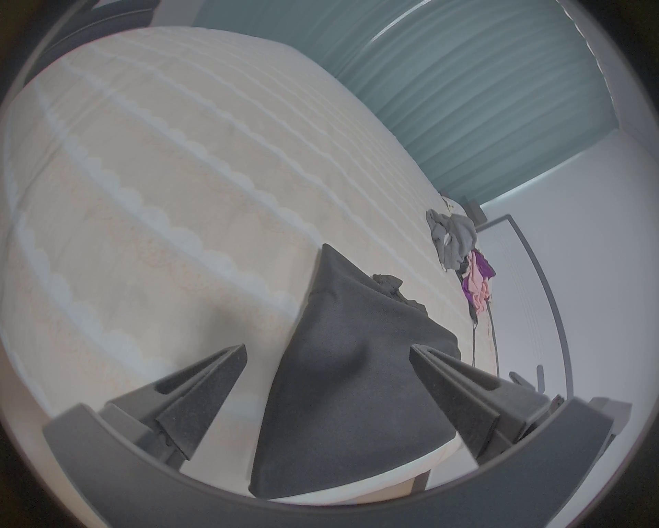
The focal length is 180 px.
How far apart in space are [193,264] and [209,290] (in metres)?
0.021

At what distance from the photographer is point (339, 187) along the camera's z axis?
0.243 meters

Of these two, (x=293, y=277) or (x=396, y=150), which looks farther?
(x=396, y=150)

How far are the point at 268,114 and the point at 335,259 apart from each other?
236 millimetres

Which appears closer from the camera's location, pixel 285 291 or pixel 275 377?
pixel 275 377

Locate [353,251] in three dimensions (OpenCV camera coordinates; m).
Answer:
(0.028, -0.015, 0.209)

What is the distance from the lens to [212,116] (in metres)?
0.143

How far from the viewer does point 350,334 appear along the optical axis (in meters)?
0.144

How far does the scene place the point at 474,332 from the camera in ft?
1.688

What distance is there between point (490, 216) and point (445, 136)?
810 mm

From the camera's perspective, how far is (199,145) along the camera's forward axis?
0.125 metres

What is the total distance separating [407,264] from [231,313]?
10.95 inches

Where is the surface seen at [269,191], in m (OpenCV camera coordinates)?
(-0.058, -0.071, 0.162)

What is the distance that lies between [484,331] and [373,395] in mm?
961

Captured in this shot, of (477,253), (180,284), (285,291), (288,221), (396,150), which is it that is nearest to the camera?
(180,284)

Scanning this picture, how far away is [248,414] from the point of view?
86 millimetres

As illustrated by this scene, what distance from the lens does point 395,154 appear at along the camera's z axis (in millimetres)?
649

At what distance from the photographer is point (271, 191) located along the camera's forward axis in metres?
0.163

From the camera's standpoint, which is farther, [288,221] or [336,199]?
[336,199]

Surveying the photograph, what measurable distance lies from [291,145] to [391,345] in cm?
27.1

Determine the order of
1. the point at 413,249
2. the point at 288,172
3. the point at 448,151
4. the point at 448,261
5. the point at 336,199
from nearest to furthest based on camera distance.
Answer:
the point at 288,172 → the point at 336,199 → the point at 413,249 → the point at 448,261 → the point at 448,151

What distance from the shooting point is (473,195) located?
1.377 metres

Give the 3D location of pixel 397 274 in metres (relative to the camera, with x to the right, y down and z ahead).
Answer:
(0.103, 0.016, 0.259)
